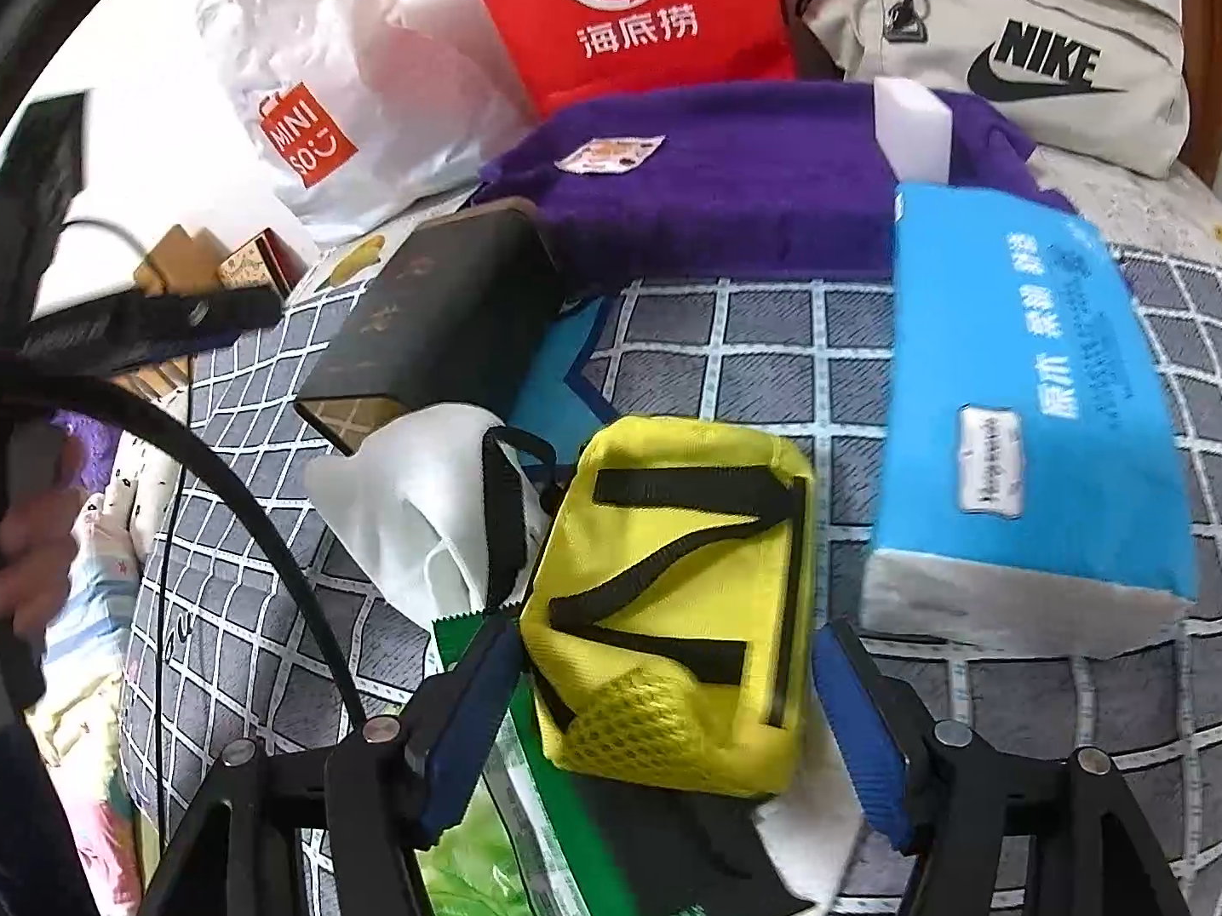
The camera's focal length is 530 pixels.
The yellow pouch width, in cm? 6.8
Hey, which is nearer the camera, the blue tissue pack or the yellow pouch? blue tissue pack
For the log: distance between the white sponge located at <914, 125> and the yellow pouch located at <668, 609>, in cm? 27.8
